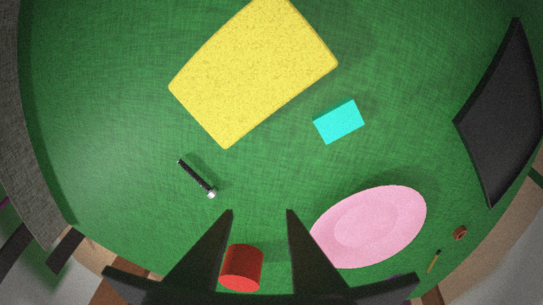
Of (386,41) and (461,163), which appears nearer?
(386,41)

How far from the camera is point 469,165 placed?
17.6 cm

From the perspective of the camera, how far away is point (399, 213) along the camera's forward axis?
21.2 centimetres

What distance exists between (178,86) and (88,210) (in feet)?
1.34

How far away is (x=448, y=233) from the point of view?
0.24 metres

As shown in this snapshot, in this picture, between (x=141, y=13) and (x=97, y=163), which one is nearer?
(x=141, y=13)

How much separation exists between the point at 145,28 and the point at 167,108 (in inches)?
3.40

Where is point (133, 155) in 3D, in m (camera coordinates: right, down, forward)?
(-0.173, 0.004, 0.212)

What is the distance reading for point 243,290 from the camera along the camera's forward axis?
0.792ft

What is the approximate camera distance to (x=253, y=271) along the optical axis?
0.763ft

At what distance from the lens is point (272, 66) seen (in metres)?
0.13

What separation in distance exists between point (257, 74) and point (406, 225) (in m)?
0.26

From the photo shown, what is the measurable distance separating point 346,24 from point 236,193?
0.20 meters

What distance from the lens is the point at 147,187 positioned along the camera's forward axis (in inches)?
9.23

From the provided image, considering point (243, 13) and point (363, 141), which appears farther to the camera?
point (363, 141)

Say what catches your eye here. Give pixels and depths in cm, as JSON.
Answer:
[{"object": "plate", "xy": [370, 225], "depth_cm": 22.5}, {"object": "bolt", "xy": [199, 180], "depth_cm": 20.5}, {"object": "block", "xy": [338, 119], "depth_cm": 15.8}, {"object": "cylinder", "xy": [242, 268], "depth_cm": 22.9}, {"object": "pen", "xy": [433, 261], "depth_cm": 26.9}, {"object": "sponge", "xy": [251, 69], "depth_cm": 13.0}]

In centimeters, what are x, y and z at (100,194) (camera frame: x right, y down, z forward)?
(-30.5, 7.5, 26.2)

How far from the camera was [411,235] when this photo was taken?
0.699 feet
